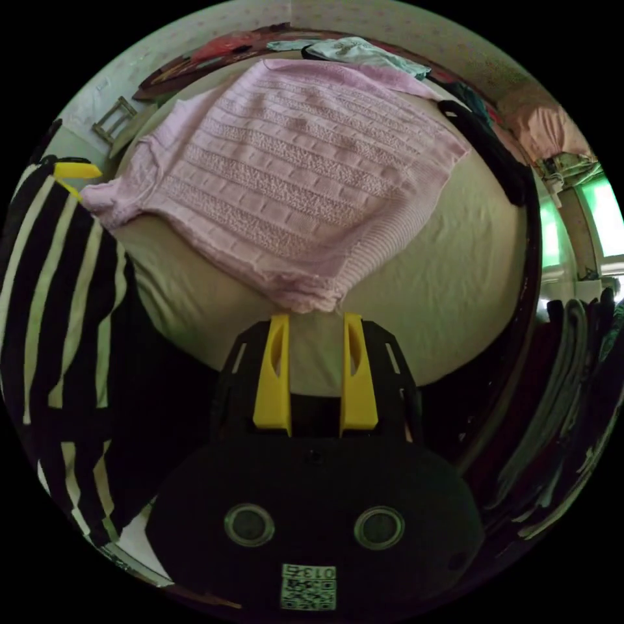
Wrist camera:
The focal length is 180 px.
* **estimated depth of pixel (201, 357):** 18 centimetres.
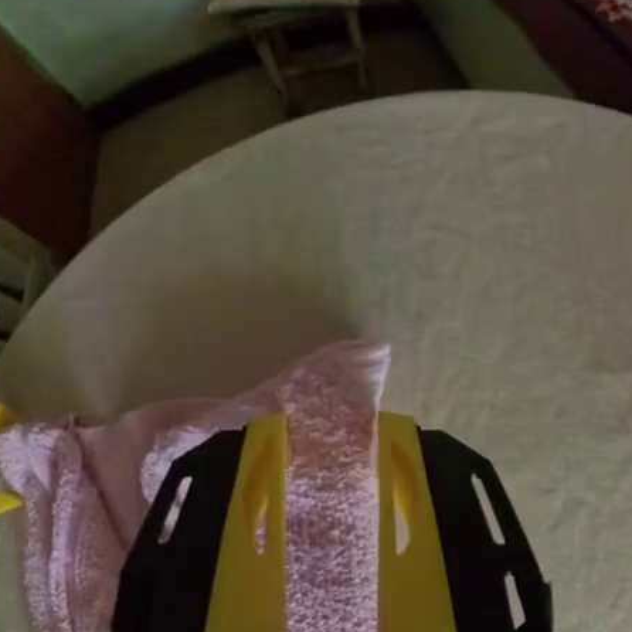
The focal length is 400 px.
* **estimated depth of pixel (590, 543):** 12 centimetres.
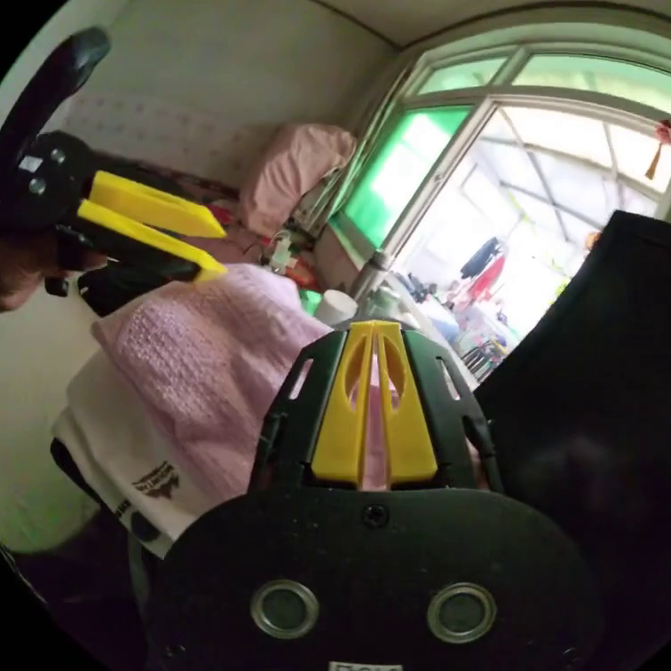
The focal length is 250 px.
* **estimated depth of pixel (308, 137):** 129 centimetres.
